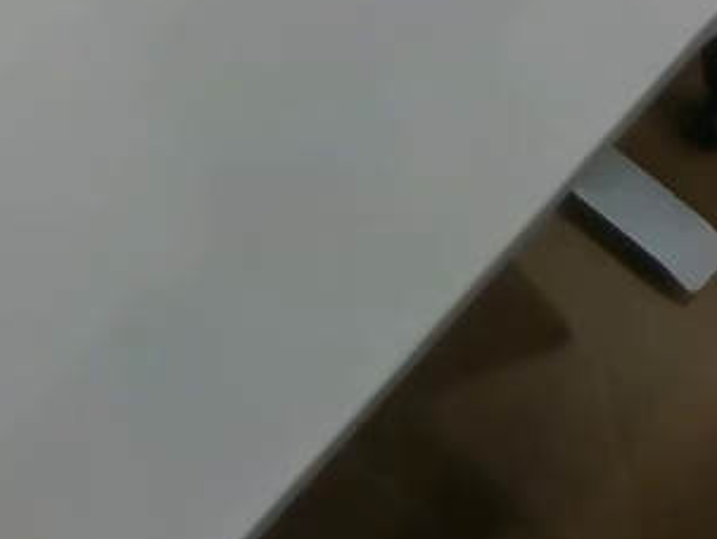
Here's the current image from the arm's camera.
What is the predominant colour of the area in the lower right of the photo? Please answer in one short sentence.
The area is predominantly brown.

Range to the spot at (x=646, y=222)? Use m. Just the number.
1.16

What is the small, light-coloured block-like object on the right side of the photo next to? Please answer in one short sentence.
It is next to the diagonal edge of the large pale surface.

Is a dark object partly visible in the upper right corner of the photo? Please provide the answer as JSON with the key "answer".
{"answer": "yes"}

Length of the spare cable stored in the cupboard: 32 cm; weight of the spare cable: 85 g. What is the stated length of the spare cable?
32 cm

